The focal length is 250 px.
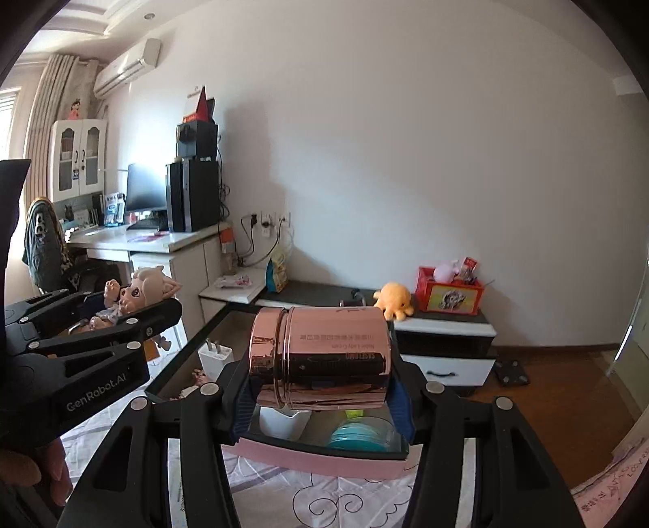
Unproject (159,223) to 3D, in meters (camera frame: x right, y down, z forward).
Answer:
(-0.985, -0.335, 1.280)

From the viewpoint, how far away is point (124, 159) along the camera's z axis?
1.40 meters

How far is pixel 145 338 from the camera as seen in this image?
113mm

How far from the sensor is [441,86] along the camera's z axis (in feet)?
3.05

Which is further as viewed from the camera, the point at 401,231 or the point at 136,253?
the point at 401,231

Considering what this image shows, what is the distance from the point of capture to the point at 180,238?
3.316 ft

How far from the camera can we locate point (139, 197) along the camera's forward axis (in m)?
1.28

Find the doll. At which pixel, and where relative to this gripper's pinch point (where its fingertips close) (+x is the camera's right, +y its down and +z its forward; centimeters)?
[133,296], offset (-12.0, -2.5, -0.2)

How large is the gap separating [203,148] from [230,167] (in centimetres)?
23.5

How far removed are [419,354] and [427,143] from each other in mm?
1037

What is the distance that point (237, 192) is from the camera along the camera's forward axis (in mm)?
1332

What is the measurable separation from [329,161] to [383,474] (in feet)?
4.21

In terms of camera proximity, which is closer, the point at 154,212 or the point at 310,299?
the point at 310,299

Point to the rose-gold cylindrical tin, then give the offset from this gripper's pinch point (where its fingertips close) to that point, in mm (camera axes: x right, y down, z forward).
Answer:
[321, 360], offset (-1, -7, -44)

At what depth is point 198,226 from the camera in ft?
3.81

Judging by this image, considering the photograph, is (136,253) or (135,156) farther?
(135,156)

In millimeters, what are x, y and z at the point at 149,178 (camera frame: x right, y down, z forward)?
(-1093, -636, 1238)

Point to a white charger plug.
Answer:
[216, 356]

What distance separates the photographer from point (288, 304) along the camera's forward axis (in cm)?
117.9

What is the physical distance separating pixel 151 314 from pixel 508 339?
6.210 ft
